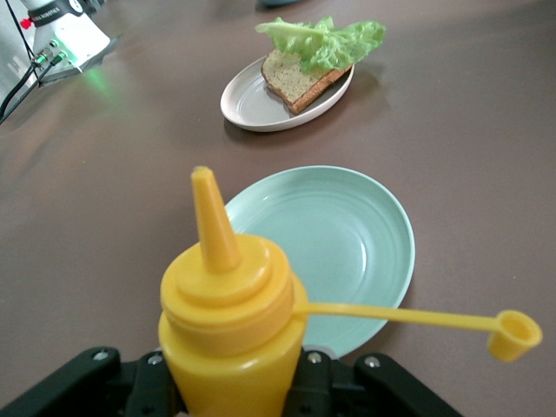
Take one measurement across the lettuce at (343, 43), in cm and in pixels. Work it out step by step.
Real span ≈ 14.9 cm
Edge pixels: (274, 45), (381, 43)
Span in pixels = √((381 − 274)² + (45 − 43)²) = 107 px
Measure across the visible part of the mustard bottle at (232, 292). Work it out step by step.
Real span ≈ 4.5 cm
Edge pixels: (160, 290), (305, 296)
Span in pixels = √((305 − 160)² + (296 − 290)²) = 145 px
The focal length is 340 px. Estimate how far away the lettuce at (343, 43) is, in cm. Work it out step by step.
Depth = focal length × real span / span in pixels = 340 × 14.9 / 107 = 47.3 cm
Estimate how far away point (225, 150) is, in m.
0.46
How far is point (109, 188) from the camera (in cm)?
49.7
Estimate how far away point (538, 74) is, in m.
0.36
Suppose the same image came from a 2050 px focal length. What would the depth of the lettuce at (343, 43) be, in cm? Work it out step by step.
Depth = focal length × real span / span in pixels = 2050 × 14.9 / 107 = 285.5 cm
